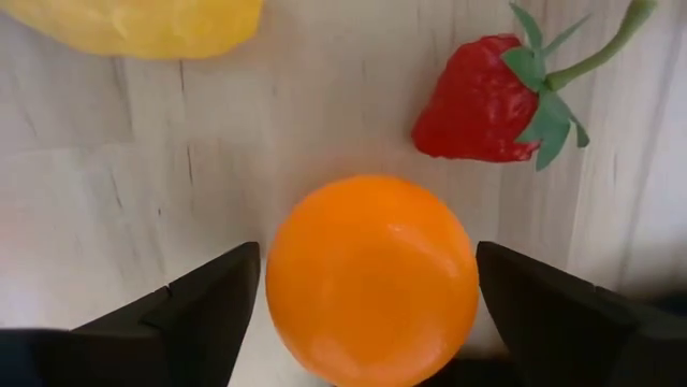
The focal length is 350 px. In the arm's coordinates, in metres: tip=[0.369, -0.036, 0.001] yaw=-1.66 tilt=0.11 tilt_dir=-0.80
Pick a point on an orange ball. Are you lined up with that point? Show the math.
Orange ball: pixel (369, 282)
Where the gripper would land: (374, 254)
Gap right in the image ≈ -0.005 m
Gap up in the image ≈ 0.005 m (as if seen from straight overhead; perspective puts the point's pixel below the landing spot)
Image right, in the arm's axes = (cos(yaw), sin(yaw)) = (cos(-1.66), sin(-1.66)) = (-0.089, -0.996)
Image up, in the arm's axes = (-sin(yaw), cos(yaw)) = (0.996, -0.089)
Move = gap right × image right + gap up × image up = -0.005 × (-0.089, -0.996) + 0.005 × (0.996, -0.089) = (0.005, 0.005) m
Goal = tip + move = (0.369, -0.036) + (0.005, 0.005) = (0.374, -0.031) m
Distance to move = √(0.005² + 0.005²) = 0.007 m
Lined up (within 0.02 m)? 0.007 < 0.02, so yes
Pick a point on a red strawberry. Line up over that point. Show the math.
Red strawberry: pixel (488, 102)
Where the gripper would land: (374, 254)
Gap right in the image ≈ 0.024 m
Gap up in the image ≈ 0.047 m
Image right, in the arm's axes = (cos(yaw), sin(yaw)) = (cos(-1.66), sin(-1.66)) = (-0.089, -0.996)
Image up, in the arm's axes = (-sin(yaw), cos(yaw)) = (0.996, -0.089)
Move = gap right × image right + gap up × image up = 0.024 × (-0.089, -0.996) + 0.047 × (0.996, -0.089) = (0.045, -0.028) m
Goal = tip + move = (0.369, -0.036) + (0.045, -0.028) = (0.414, -0.064) m
Distance to move = √(0.045² + (-0.028)²) = 0.053 m
Already lined up (within 0.02 m)? 0.053 ≥ 0.02, so no
